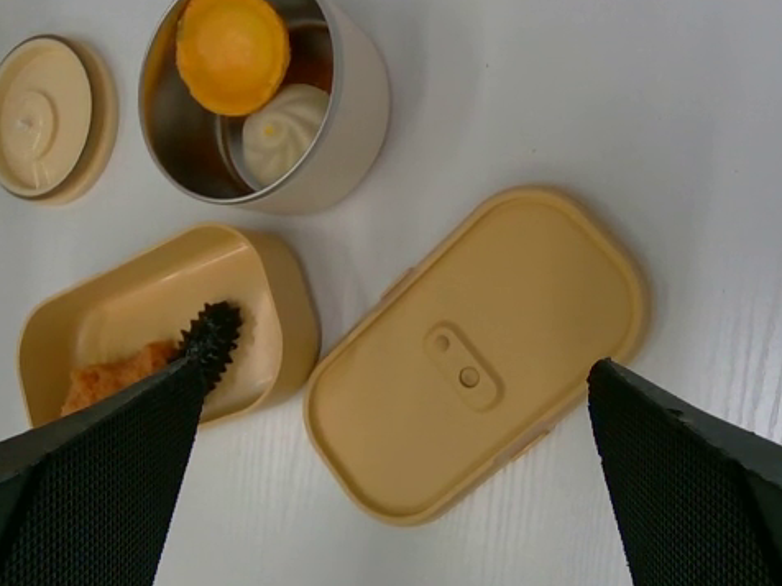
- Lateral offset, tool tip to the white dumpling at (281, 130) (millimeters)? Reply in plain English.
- The lateral shift required before the jaws line up with the white dumpling at (281, 130) is 57 mm left.
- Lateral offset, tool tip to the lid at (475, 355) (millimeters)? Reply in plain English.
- The lateral shift required before the jaws line up with the lid at (475, 355) is 37 mm right.
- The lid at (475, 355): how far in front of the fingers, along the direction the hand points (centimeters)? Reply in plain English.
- The remaining forward travel before the fingers are even with the lid at (475, 355) is 9.2 cm.
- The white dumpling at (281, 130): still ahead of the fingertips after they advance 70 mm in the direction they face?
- Yes
